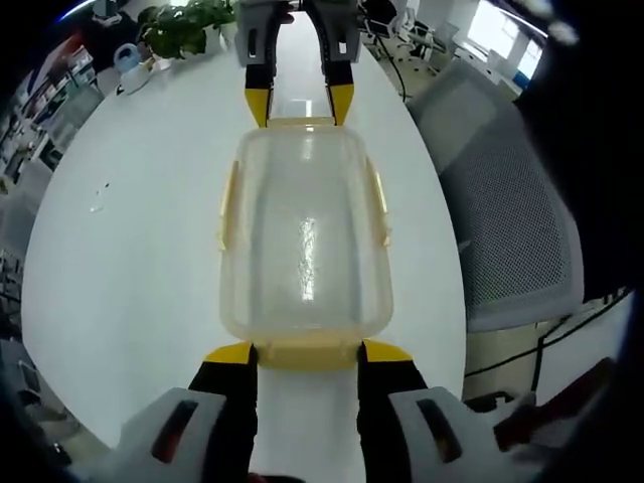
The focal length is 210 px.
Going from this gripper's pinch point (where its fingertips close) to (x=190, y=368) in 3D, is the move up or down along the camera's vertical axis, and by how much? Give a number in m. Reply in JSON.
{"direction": "down", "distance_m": 0.085}

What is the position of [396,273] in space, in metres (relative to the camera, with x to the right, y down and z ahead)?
(0.088, 0.033, 0.222)

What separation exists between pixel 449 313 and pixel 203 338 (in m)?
0.277

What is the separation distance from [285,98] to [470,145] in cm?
33.0

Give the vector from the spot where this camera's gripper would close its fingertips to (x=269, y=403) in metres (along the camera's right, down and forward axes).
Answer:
(-0.046, 0.111, 0.043)

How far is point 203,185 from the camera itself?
0.248 meters

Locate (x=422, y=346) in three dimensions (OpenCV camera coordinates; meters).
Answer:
(0.115, 0.113, 0.194)

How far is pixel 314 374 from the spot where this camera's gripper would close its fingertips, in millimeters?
97

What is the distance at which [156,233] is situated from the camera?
0.221 metres

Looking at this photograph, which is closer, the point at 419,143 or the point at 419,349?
the point at 419,349

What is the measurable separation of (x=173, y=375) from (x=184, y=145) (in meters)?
0.334

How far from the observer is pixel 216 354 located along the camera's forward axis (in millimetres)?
84

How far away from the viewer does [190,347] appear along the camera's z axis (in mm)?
180

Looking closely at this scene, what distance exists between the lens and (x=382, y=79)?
14.99 inches

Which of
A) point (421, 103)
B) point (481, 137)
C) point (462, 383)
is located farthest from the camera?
point (421, 103)

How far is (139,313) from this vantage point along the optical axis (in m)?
0.185

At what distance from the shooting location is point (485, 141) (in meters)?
0.222

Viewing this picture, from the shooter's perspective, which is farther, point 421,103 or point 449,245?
point 421,103

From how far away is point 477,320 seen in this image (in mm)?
205

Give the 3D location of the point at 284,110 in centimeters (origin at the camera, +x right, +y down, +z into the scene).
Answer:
(-5.5, -22.4, 30.8)

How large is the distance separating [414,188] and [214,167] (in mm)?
275

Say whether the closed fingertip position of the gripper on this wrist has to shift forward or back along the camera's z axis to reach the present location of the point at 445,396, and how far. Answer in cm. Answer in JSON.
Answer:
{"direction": "back", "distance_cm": 7.5}

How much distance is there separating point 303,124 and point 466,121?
289 mm

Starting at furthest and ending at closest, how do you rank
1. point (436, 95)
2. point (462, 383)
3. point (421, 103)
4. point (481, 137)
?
point (421, 103)
point (436, 95)
point (481, 137)
point (462, 383)

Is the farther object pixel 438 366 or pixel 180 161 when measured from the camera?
pixel 180 161

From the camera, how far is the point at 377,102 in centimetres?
33.6

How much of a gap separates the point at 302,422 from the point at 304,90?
50.8 cm
